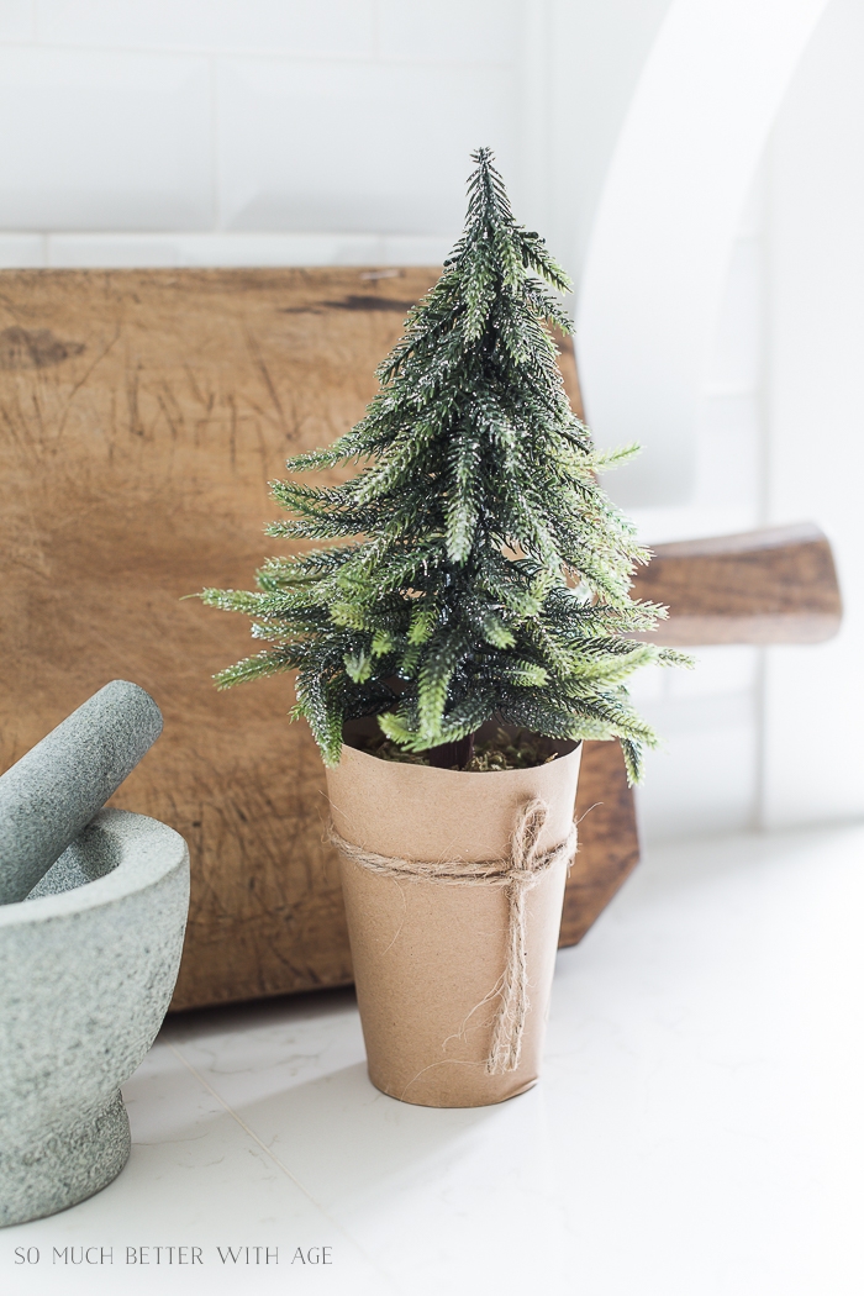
* **the kraft paper pot wrap at [443, 922] → the twine bow at [517, 893] length (millimeters):** 29
* **viewer distance to the kraft paper pot wrap (millimeters):** 615
* **measured depth of the twine bow (millimeters):** 614
* **pixel [78, 949] depth (from camera) (millimeters):** 546
